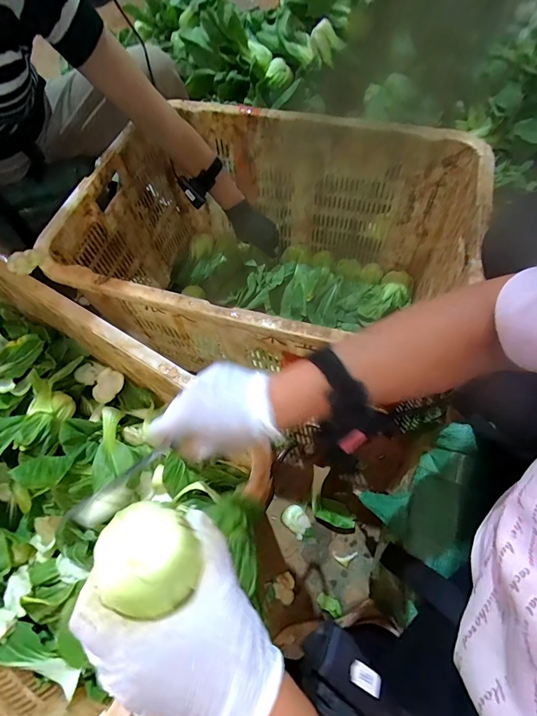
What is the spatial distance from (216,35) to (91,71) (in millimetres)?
411

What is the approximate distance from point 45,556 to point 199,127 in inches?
32.92

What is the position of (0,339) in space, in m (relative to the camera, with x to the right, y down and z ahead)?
(-0.468, -0.032, 0.649)

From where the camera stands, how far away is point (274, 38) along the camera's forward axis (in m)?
0.89

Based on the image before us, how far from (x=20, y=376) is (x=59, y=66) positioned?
63.9 centimetres

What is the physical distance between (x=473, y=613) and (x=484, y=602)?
0.01m

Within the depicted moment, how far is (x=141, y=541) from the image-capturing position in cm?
20.7

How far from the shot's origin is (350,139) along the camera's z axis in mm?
720

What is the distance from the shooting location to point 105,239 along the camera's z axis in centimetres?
71.7

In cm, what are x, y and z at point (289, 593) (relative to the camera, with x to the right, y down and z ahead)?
(3.7, 41.4, 65.4)

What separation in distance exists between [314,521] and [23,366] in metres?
0.59

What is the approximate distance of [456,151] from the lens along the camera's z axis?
2.160 feet

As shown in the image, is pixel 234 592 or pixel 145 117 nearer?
pixel 234 592

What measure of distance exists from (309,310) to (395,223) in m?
0.27

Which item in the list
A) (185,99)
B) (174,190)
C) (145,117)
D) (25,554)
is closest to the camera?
(25,554)

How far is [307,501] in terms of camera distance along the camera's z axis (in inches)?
28.41

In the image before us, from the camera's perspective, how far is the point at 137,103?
66.7cm

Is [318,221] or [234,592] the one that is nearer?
[234,592]

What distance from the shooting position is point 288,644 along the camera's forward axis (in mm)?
586

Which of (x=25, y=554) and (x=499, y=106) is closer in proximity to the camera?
(x=25, y=554)

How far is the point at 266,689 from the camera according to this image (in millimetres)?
207

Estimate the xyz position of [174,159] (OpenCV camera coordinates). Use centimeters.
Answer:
(-19.1, -40.3, 75.5)

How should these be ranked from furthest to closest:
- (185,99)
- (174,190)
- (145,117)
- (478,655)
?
(174,190)
(185,99)
(145,117)
(478,655)
